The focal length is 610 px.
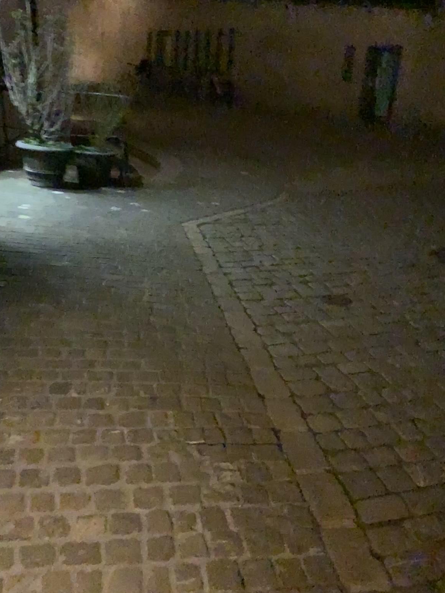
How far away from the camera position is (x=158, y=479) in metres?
2.01

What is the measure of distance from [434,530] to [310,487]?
40 cm

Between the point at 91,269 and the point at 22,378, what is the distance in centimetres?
146

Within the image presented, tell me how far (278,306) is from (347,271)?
3.07ft

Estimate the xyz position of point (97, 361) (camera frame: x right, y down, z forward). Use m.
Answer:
(-0.56, 0.29, 2.72)

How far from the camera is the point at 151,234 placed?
483cm

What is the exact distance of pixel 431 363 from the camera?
117 inches

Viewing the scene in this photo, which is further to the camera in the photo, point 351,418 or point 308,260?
point 308,260

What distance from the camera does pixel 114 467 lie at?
204 cm

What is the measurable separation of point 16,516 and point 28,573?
0.23 metres

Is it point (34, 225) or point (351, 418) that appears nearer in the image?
point (351, 418)

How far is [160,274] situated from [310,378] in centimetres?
151

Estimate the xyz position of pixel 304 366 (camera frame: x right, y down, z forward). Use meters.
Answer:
(0.39, 0.33, 2.90)

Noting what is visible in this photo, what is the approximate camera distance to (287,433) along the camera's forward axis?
2.35m

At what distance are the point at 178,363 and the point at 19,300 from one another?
1047 millimetres

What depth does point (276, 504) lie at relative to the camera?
195 cm

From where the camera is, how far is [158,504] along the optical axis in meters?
1.89

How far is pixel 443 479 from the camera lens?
2.13m

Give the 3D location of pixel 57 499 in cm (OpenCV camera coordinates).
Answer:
(-51, 62, 187)

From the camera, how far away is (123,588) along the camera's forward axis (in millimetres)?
1585
